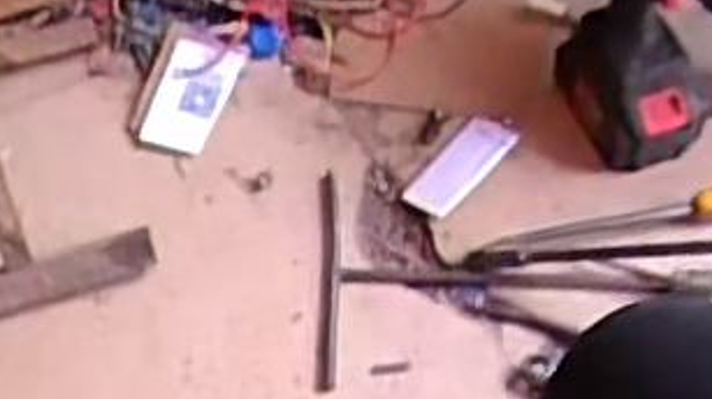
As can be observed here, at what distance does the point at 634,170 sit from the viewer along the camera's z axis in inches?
41.66

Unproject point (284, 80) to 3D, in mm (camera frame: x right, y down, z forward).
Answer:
(-62, -103, 1140)

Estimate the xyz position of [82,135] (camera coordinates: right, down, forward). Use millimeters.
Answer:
(-229, -53, 1102)

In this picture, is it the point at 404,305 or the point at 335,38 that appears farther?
the point at 335,38

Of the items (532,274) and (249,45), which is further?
(249,45)

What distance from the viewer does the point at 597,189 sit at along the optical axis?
105.0cm

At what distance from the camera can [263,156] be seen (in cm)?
108.3

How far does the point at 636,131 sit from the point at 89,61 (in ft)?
1.55

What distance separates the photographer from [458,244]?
101.7 cm

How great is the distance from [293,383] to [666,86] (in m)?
0.37

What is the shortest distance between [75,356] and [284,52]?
330 mm

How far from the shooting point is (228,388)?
94.5 centimetres

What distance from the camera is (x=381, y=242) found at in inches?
40.62

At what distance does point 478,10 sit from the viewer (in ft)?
3.88

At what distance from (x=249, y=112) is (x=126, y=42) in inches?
5.35

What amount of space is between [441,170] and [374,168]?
5.6cm

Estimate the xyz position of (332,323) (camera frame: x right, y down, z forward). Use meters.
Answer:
(-0.017, 0.091, 0.981)

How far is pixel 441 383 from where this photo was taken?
95.3 cm

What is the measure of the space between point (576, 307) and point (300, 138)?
10.72 inches

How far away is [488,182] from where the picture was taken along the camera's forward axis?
1056 millimetres
